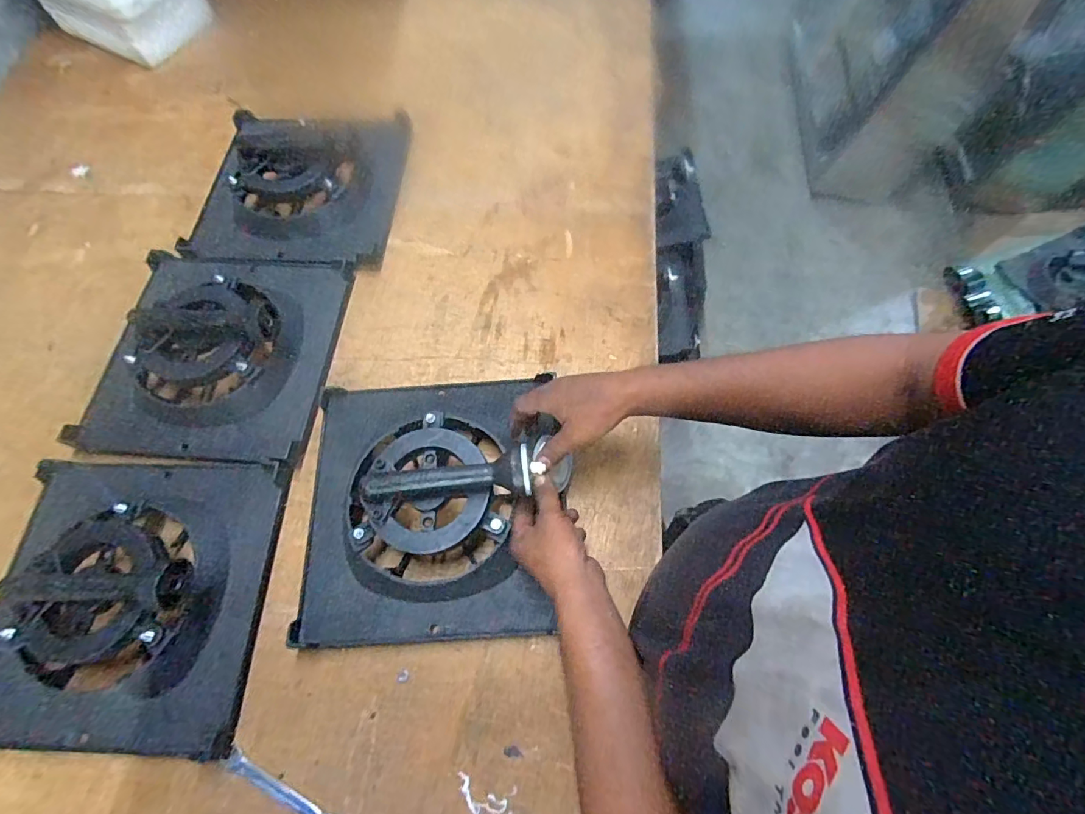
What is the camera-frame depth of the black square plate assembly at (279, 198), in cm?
72.6
